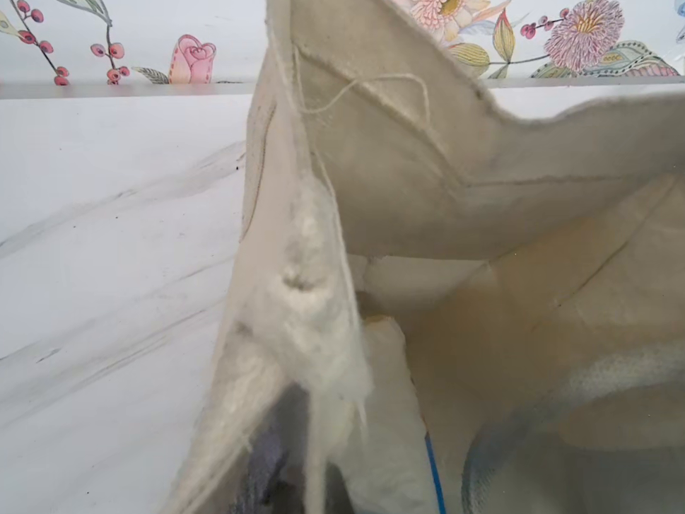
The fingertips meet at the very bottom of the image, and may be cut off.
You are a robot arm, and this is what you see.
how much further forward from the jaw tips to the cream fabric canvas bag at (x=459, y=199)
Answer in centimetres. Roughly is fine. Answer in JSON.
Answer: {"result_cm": 13}
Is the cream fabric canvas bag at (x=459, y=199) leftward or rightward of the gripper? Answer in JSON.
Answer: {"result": "right"}
